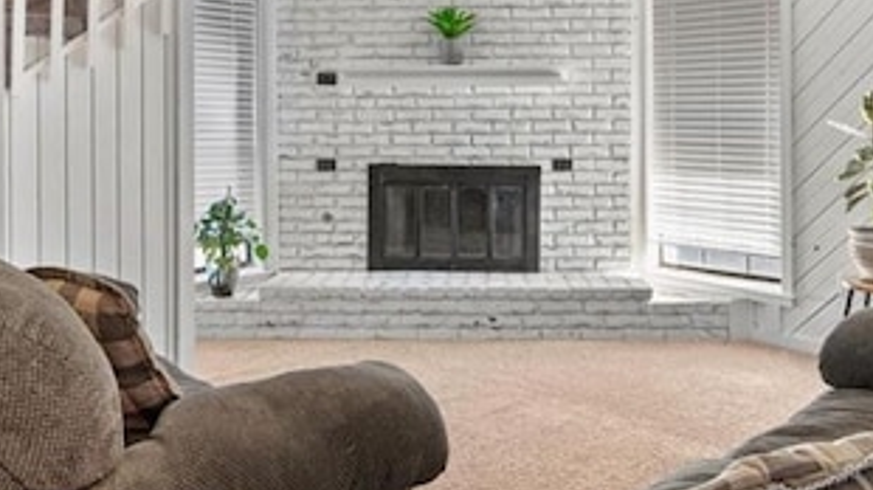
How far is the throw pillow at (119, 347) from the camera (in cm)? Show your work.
Opposite edges: (50, 266), (148, 436)
Physical span ≈ 35.3 cm
Apparent span = √((148 − 50)² + (436 − 266)²) = 196 px
Focal length ≈ 910 px
Depth = focal length × physical span / apparent span = 910 × 35.3 / 196 = 163.9 cm
